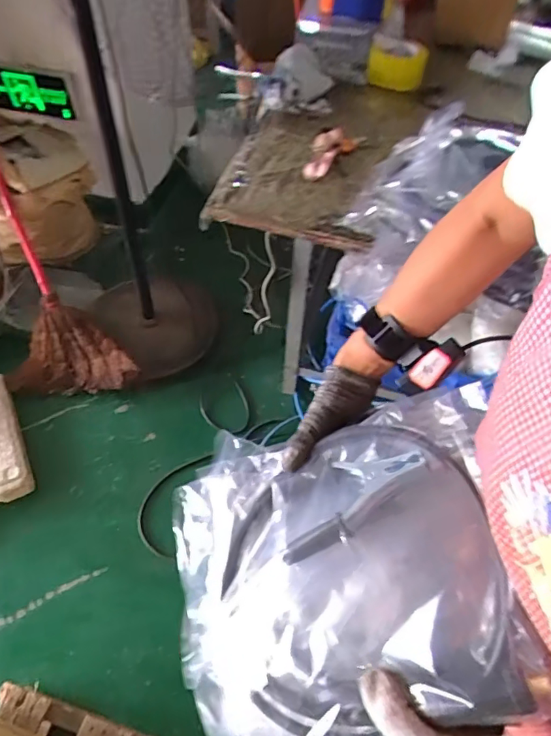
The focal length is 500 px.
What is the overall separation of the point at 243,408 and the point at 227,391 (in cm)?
9.0

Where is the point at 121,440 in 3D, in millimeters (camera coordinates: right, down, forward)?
(-426, 202, 1378)

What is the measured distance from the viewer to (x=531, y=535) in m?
0.27

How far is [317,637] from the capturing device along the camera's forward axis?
40.3 cm

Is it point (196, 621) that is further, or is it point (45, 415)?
point (45, 415)

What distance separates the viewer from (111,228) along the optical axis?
1798 millimetres

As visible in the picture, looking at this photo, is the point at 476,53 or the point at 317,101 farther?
the point at 476,53

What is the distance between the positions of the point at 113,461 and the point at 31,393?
1.113ft

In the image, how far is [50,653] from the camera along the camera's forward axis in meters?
1.07

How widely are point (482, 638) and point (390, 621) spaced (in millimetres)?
68

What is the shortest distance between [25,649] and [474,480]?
1099 mm

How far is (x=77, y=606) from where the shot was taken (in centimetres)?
113.0

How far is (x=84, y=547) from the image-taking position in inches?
46.85

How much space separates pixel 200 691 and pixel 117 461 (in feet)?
3.20

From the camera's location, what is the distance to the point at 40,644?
3.548 ft

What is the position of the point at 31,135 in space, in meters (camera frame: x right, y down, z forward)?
(-0.778, -0.738, 1.582)

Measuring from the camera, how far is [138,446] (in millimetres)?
1375

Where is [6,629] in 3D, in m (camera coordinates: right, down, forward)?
(-0.590, 0.573, 1.089)

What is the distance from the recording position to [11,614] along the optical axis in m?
1.11

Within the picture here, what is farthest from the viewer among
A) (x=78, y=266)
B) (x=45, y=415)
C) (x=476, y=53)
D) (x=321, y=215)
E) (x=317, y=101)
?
(x=78, y=266)

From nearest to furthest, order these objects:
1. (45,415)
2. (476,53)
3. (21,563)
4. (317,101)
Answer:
(317,101) < (476,53) < (21,563) < (45,415)

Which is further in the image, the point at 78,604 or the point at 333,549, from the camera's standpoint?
the point at 78,604

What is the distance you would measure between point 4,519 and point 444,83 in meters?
1.43
